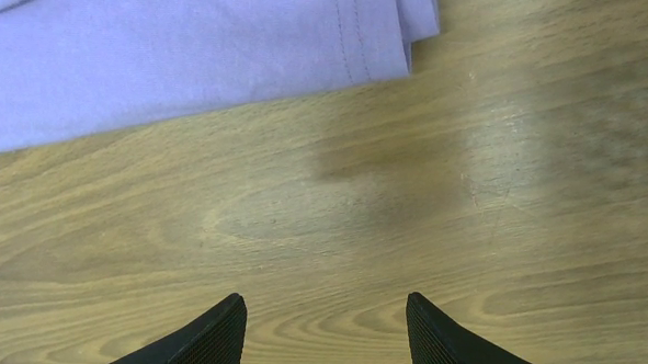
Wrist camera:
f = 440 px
For the fingertips to be even with the lavender cloth near <94, 56>, the arm must advance 9.5 centimetres.
